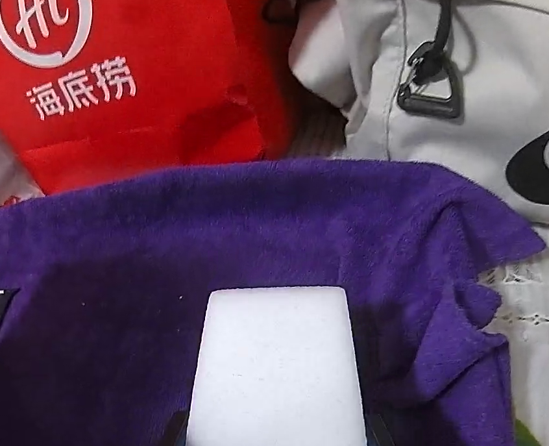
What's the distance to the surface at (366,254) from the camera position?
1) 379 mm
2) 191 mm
2)
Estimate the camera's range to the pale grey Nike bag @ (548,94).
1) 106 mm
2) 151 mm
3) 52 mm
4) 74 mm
2)
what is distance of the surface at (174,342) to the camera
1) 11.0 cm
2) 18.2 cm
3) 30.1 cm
2)
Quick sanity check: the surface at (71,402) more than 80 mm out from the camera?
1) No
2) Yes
2)
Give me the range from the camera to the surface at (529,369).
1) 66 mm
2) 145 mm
2)
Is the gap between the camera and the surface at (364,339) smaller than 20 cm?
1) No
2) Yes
2)
